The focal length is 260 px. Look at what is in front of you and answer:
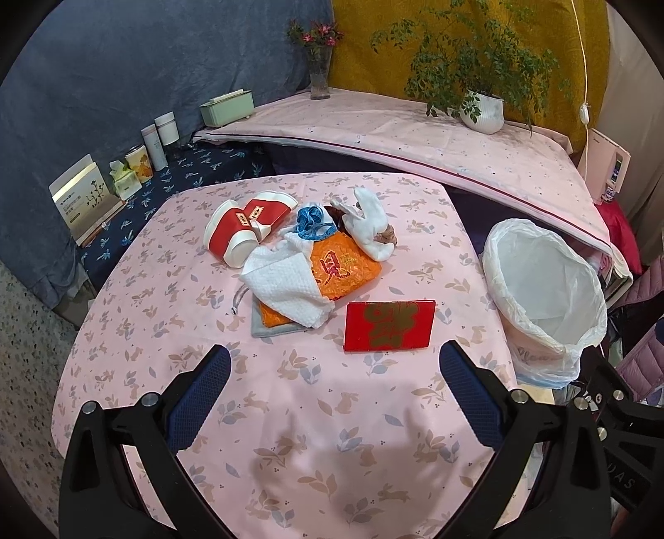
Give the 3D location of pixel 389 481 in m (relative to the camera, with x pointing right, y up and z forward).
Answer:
(0.051, -0.190, 0.165)

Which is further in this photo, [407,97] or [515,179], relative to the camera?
[407,97]

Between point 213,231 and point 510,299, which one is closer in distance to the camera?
point 510,299

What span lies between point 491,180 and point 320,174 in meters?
0.365

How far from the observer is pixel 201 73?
0.699 metres

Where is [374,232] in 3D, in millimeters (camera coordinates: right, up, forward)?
(45, 40, 274)

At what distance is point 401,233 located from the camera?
380 millimetres

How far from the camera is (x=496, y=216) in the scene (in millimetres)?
546

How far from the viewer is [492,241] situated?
0.321 m

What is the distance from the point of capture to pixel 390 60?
83.8 cm

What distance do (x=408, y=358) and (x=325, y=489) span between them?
15.8cm

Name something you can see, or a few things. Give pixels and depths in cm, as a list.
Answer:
- red envelope (390, 326): 24.5 cm
- potted plant (484, 112): 59.2 cm

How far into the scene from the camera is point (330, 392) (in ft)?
0.757

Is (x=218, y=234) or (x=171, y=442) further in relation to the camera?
(x=218, y=234)

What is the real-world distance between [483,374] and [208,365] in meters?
0.105

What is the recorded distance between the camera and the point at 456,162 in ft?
1.535

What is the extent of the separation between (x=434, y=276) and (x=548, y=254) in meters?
0.278

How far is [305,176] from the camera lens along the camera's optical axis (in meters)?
0.522
